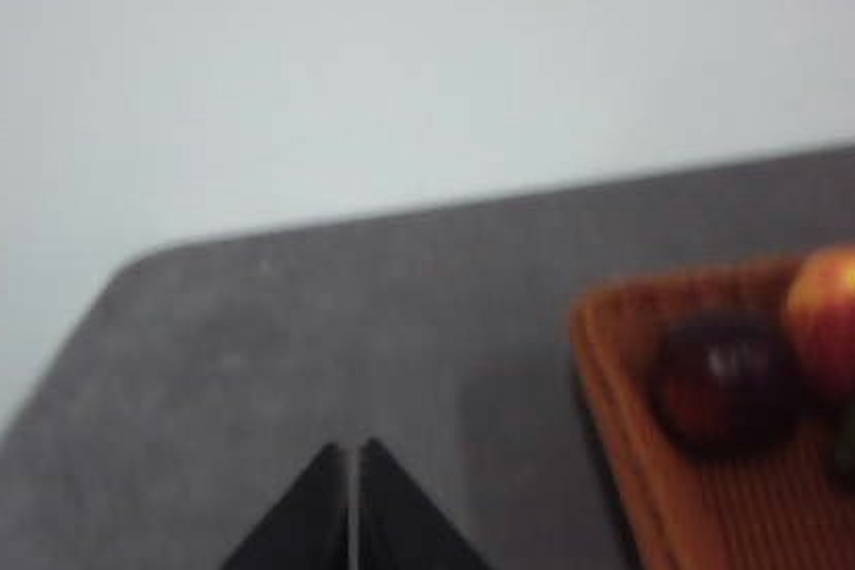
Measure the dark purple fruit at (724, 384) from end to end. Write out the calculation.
Physical size: about 5.9 cm
Edges: (710, 310), (738, 450)
Apparent size = sqrt((738 - 710)^2 + (450 - 310)^2) = 143 px
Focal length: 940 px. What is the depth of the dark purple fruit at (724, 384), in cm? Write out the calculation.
Depth = focal length * physical size / apparent size = 940 * 5.9 / 143 = 38.8 cm
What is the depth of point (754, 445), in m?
0.397
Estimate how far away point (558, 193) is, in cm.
74.7
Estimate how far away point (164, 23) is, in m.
0.706
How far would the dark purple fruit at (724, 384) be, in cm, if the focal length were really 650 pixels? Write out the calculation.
Depth = focal length * physical size / apparent size = 650 * 5.9 / 143 = 26.8 cm
